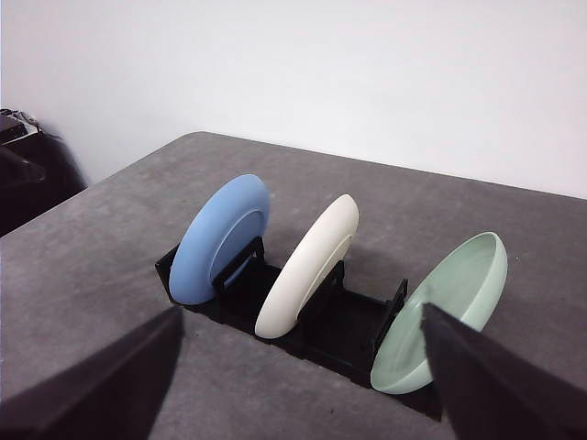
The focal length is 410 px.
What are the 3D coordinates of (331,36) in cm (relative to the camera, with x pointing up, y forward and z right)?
(34.5, 78.6, 5.7)

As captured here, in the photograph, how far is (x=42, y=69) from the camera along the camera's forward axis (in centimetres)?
141.2

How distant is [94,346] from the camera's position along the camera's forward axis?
57.5 cm

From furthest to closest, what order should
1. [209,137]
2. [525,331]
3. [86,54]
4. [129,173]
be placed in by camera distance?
[86,54], [209,137], [129,173], [525,331]

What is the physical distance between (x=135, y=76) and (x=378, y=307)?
97.6 centimetres

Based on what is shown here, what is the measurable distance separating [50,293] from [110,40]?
0.77m

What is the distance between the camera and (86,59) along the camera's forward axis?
4.069ft

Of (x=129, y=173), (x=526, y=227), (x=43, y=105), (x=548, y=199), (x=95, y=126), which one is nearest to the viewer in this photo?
(x=526, y=227)

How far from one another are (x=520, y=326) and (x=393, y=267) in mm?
183

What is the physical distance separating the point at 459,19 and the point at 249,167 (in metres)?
0.51

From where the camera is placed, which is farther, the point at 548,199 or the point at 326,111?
the point at 326,111

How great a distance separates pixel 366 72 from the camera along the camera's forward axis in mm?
789

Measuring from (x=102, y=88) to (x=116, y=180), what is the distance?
473 millimetres

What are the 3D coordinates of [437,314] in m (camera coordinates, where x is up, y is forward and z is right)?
(-0.027, 0.116, 0.038)

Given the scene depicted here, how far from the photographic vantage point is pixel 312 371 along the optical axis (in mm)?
501

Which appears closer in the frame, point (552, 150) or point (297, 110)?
point (552, 150)

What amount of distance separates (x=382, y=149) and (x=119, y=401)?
32.46 inches

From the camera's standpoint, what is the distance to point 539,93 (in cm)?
65.0

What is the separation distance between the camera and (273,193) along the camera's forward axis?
83.9cm

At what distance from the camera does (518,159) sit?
2.377 feet

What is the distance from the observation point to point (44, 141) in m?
1.60

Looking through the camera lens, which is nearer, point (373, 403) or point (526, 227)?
point (373, 403)

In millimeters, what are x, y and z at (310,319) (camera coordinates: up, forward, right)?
(-126, 518, 11)
